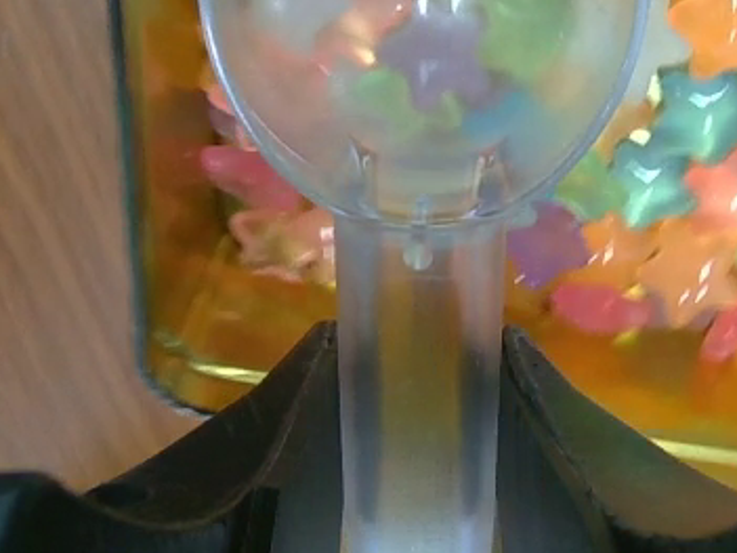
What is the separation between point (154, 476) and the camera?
84 millimetres

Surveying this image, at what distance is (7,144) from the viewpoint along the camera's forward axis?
192mm

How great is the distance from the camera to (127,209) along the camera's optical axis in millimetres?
196

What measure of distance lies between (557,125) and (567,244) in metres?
0.05

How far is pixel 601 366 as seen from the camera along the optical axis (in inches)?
6.96

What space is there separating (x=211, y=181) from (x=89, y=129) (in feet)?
0.10

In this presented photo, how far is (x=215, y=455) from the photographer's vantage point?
0.09 metres

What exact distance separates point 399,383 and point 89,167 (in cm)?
10.5

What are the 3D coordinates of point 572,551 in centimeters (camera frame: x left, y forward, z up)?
(-1.5, 6.1, -2.0)

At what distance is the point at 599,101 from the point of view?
0.394 feet

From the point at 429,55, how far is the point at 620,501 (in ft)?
0.23

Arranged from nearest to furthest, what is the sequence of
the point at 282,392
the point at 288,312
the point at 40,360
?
the point at 282,392 < the point at 288,312 < the point at 40,360

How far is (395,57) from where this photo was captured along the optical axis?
11.7 cm

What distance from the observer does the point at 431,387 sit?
4.89 inches

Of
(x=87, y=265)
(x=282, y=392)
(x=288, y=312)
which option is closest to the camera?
(x=282, y=392)

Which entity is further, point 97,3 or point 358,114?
point 97,3

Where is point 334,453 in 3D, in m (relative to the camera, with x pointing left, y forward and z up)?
(0.004, 0.107, -0.022)

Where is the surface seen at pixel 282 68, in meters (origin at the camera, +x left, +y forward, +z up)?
(0.012, 0.118, 0.030)

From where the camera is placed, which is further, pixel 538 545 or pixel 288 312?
pixel 288 312

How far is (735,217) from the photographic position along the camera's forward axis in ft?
0.52

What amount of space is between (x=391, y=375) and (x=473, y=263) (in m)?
0.02
